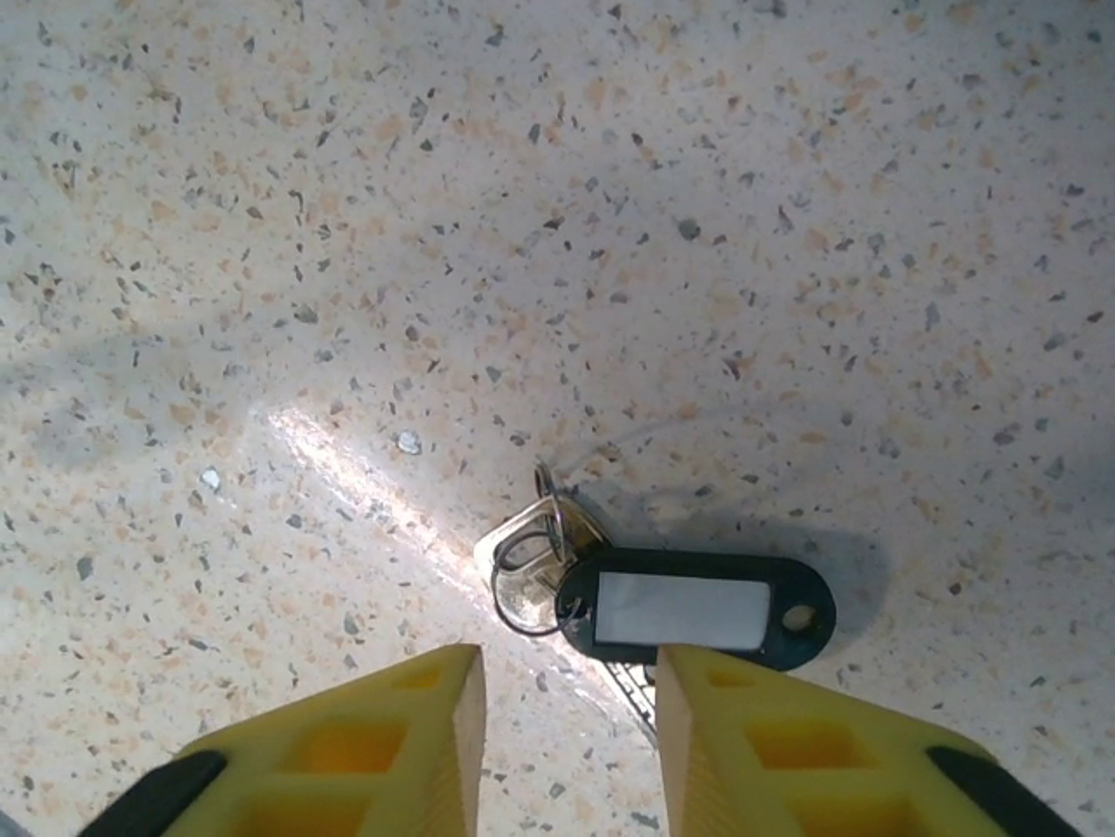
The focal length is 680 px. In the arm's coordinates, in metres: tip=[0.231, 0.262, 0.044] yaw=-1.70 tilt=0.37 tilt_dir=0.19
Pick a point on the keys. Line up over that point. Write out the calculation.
Keys: at (689, 607)
Spot straight below the gripper: (588, 603)
Gap right in the picture: about 0.018 m
Gap up in the picture: about -0.001 m
Picture right, in the arm's axes = (cos(yaw), sin(yaw)) = (cos(-1.70), sin(-1.70)) = (-0.129, -0.992)
Picture up, in the arm's axes = (-sin(yaw), cos(yaw)) = (0.992, -0.129)
Move = gap right * picture right + gap up * picture up = 0.018 * (-0.129, -0.992) + (-0.001) * (0.992, -0.129) = (-0.003, -0.018) m
New position = tip + move = (0.231, 0.262) + (-0.003, -0.018) = (0.228, 0.244) m
Distance to move = sqrt((-0.003)^2 + (-0.018)^2) = 0.018 m
Lined up before the move (within 0.02 m)? 0.018 < 0.02, so yes
